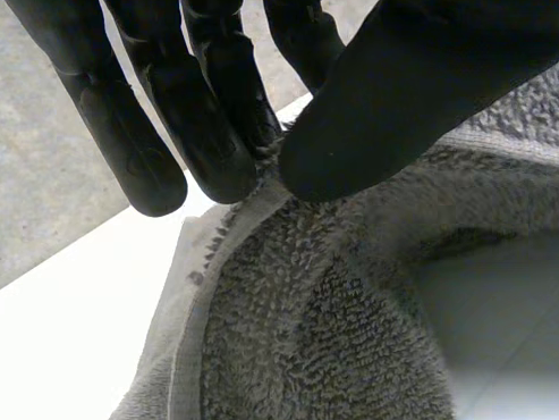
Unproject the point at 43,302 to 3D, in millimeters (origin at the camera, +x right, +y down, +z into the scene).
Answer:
(-260, 102, 484)

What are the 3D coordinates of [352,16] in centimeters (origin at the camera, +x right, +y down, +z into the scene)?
(12.9, -34.5, 79.2)

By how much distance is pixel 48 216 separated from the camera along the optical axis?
572mm

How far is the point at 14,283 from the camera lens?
55.5 cm

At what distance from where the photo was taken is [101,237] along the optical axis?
573 millimetres

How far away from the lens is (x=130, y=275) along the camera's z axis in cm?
46.7

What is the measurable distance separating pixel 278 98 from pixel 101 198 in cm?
32.1

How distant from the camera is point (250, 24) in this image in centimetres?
68.8

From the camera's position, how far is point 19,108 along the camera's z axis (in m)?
0.54

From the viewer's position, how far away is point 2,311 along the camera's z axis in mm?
500

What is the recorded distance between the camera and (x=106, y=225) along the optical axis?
1.961 feet

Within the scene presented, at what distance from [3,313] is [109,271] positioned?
0.13 m

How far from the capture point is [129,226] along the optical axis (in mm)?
567

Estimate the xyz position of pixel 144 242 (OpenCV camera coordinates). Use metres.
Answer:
(-0.157, 0.037, 0.516)
